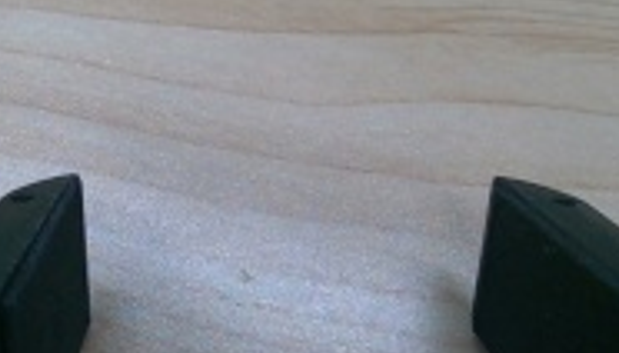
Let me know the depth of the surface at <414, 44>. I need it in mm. 137
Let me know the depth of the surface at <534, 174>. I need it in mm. 126
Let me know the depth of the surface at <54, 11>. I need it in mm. 132
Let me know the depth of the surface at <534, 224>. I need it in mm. 86
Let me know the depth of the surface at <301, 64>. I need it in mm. 132
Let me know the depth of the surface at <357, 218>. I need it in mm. 117
